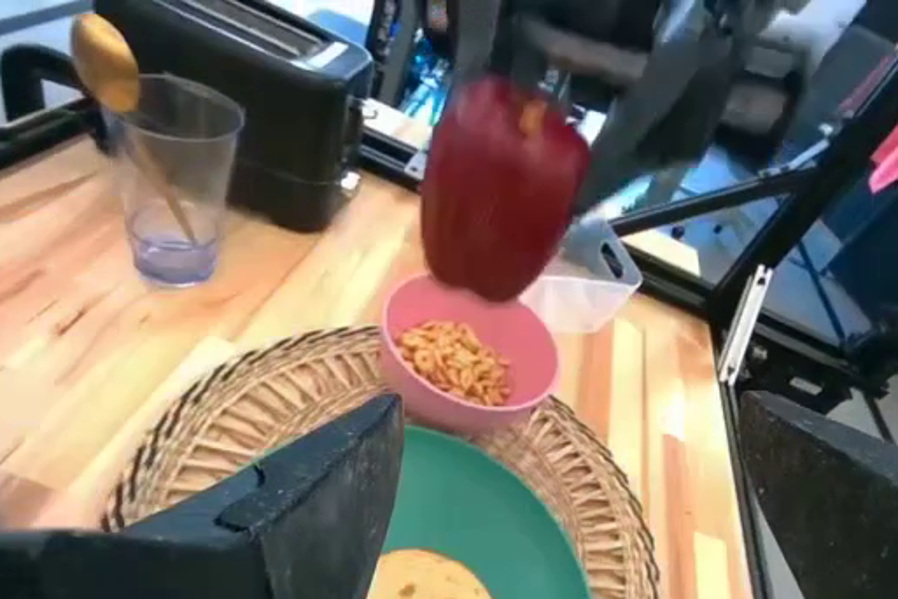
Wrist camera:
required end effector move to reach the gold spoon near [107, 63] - 254 mm to the left, 85 mm up and 262 mm forward
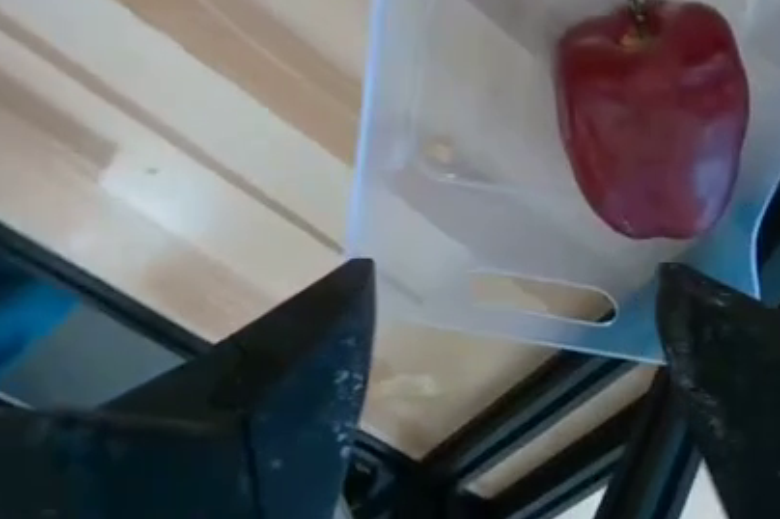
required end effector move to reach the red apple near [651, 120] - 51 mm to the right, 3 mm up and 103 mm forward
